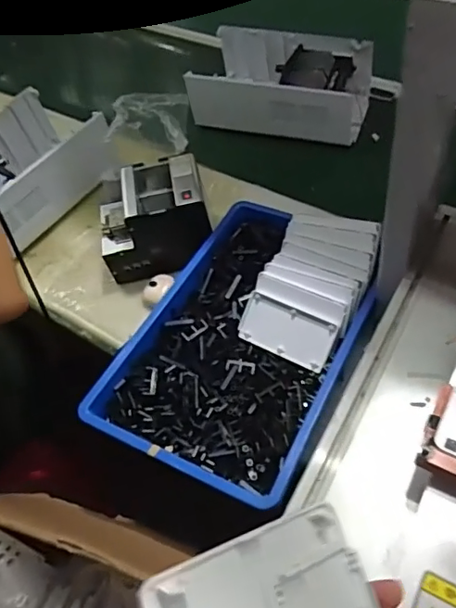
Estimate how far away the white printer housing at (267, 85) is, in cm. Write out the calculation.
Edge pixels: (183, 76), (369, 96)
True size ≈ 39.4 cm
Apparent size = √((369 − 183)² + (96 − 76)²) = 187 px
Focal length ≈ 530 px
Depth = focal length × true size ÷ apparent size = 530 × 39.4 ÷ 187 = 111.7 cm
